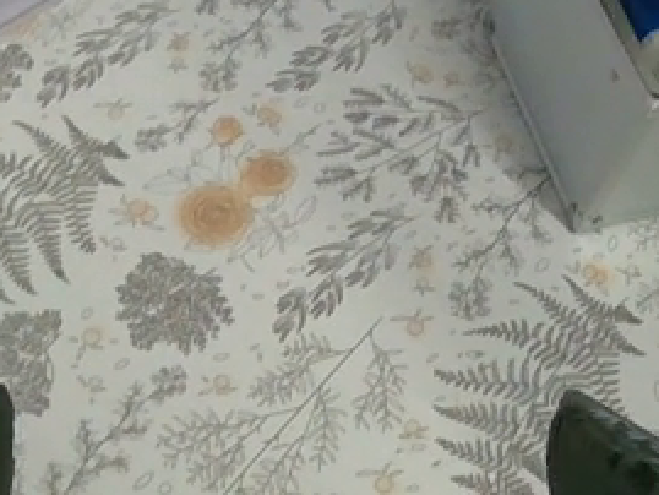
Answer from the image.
The surface at 25,481 and the surface at 101,236 are 141 millimeters apart.
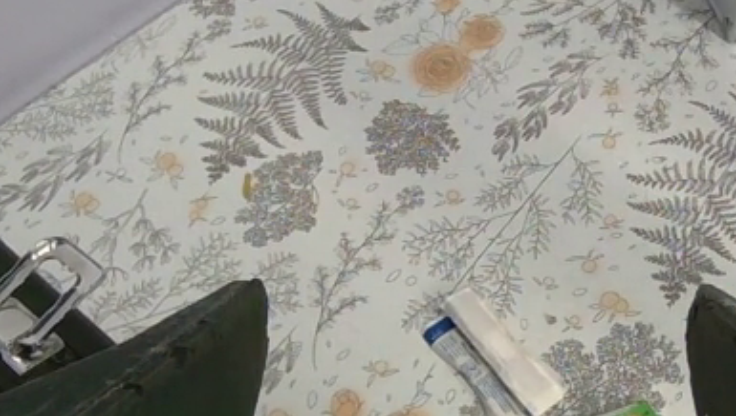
The surface at 41,403 and the surface at 75,140 are 523 millimeters apart.
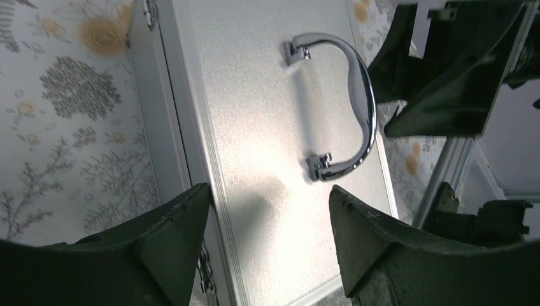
The surface at 500,141 and the surface at 16,74 are 913 millimeters apart.
